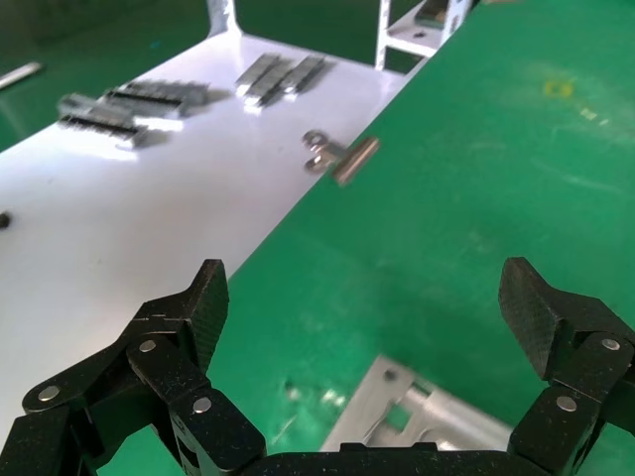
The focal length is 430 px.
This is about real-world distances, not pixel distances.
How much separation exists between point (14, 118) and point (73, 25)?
0.903 meters

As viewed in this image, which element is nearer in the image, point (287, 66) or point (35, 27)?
point (287, 66)

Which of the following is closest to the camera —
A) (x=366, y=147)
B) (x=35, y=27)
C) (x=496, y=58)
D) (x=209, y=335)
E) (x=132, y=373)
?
(x=132, y=373)

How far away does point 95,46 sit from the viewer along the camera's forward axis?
234.6 cm

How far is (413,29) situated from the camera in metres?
1.697

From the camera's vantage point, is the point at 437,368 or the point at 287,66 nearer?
the point at 437,368

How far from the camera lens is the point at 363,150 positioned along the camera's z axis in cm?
42.2

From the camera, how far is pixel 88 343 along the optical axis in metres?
0.394

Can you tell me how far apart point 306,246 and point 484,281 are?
0.139m

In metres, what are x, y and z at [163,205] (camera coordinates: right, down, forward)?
(-0.180, -0.037, 0.512)

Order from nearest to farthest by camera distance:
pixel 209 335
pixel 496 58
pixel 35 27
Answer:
1. pixel 209 335
2. pixel 496 58
3. pixel 35 27

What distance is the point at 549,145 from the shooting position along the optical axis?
1.401ft

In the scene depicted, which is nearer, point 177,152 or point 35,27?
point 177,152

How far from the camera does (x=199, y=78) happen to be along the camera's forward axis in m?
0.720

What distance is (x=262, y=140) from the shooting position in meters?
0.607

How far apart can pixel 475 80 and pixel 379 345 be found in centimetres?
37.0

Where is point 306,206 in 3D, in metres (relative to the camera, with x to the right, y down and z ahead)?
(-0.009, -0.027, 0.375)

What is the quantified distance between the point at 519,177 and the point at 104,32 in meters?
2.700

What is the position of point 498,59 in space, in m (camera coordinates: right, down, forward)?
(0.231, -0.228, 0.542)

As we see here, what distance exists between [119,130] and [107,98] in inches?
3.36

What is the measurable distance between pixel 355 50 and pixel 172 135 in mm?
1868

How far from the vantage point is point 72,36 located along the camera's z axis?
242.6 cm

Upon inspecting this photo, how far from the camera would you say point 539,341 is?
12.6 centimetres
